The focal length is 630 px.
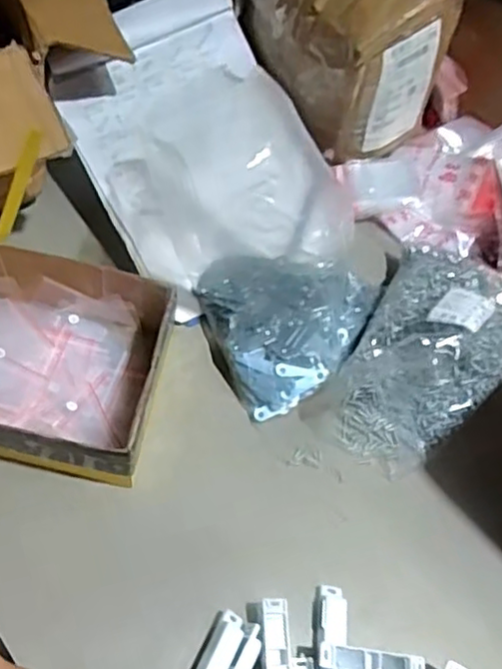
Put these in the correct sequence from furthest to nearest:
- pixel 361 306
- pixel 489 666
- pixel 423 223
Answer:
pixel 423 223, pixel 361 306, pixel 489 666

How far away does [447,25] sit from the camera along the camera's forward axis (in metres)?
0.752

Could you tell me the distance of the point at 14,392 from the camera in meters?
0.561

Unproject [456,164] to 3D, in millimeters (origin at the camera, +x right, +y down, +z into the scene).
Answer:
(205, -162, 790)

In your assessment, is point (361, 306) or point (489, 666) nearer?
point (489, 666)

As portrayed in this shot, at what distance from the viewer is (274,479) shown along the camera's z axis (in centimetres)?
58.8

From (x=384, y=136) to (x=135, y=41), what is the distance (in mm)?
277

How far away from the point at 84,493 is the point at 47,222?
319 millimetres

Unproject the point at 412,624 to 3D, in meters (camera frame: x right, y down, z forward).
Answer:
(0.140, 0.251, 0.532)

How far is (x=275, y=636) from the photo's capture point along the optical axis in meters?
0.478

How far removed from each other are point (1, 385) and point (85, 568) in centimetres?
18.6

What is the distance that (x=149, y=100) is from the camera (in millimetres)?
732

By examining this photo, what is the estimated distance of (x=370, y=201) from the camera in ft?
2.508

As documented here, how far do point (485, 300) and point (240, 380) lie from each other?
0.729 feet

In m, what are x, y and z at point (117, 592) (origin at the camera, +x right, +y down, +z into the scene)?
(-0.120, 0.231, 0.525)

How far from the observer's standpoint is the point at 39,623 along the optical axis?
1.639ft

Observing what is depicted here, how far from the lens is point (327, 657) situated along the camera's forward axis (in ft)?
1.529

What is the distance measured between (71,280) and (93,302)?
0.032 meters

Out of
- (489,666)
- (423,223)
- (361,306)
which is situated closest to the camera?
(489,666)

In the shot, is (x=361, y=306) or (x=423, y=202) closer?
(x=361, y=306)

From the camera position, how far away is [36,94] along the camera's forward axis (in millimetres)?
585

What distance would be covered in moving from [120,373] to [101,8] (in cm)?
32.7
